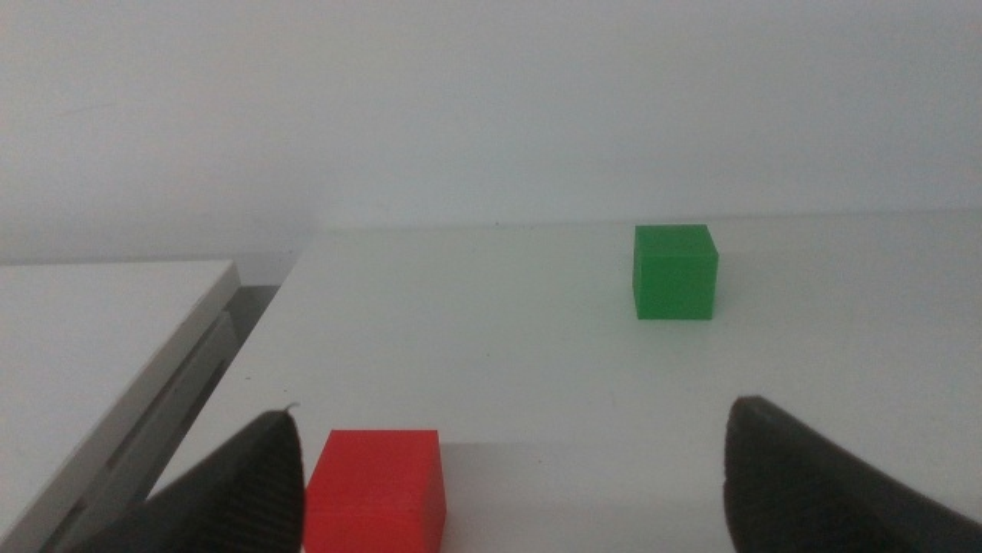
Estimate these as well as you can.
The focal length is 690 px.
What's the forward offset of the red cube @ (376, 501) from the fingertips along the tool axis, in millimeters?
The red cube @ (376, 501) is 128 mm ahead.
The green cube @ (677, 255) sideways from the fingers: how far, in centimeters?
Should be 12 cm to the right.
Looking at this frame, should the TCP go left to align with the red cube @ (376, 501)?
Yes.
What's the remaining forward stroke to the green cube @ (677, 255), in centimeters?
About 33 cm, forward only.
